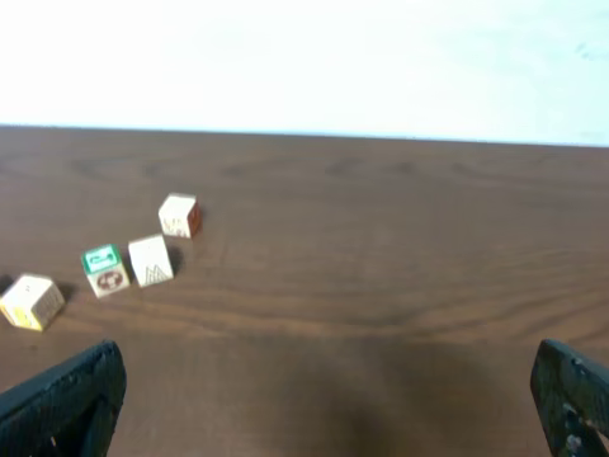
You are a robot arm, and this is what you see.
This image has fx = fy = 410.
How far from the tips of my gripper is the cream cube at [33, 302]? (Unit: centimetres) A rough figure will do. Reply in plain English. It measures 32 cm.
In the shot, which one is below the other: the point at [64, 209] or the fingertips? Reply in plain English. The fingertips appear below the point at [64, 209] in the shot.
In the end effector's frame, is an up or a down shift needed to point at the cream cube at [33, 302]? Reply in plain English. It's down in the gripper's frame.
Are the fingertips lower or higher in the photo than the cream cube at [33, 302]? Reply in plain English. The fingertips are lower in the photo.
